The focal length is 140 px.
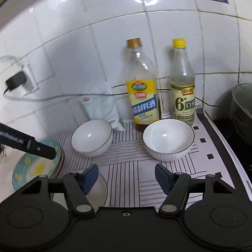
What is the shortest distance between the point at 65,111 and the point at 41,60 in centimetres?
20.6

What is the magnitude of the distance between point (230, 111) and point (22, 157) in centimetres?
69.4

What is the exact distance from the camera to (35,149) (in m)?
0.160

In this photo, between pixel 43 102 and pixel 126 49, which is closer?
pixel 126 49

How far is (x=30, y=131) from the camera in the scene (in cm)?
54.0

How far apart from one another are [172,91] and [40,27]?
17.13 inches

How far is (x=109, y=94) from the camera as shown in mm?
411

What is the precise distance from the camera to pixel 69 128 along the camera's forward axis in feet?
1.729

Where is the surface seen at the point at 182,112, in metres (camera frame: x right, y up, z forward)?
(0.153, 0.038, 0.374)

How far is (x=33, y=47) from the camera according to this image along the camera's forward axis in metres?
0.334

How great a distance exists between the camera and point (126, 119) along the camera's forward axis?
497mm

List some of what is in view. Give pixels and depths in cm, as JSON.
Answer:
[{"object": "yellow-labelled bottle", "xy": [142, 93], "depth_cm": 35.6}, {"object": "tabletop", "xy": [128, 174], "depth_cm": 32.8}, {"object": "wall", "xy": [67, 111], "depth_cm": 48.3}, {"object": "smaller bottle", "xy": [183, 87], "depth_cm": 33.0}]

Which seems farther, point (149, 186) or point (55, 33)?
point (55, 33)

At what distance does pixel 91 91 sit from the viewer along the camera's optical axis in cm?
42.2

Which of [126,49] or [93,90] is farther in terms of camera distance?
[93,90]

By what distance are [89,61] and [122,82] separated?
0.117 metres

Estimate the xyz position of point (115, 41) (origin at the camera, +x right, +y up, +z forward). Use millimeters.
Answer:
(-29, 233, 347)

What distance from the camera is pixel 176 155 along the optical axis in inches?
11.09
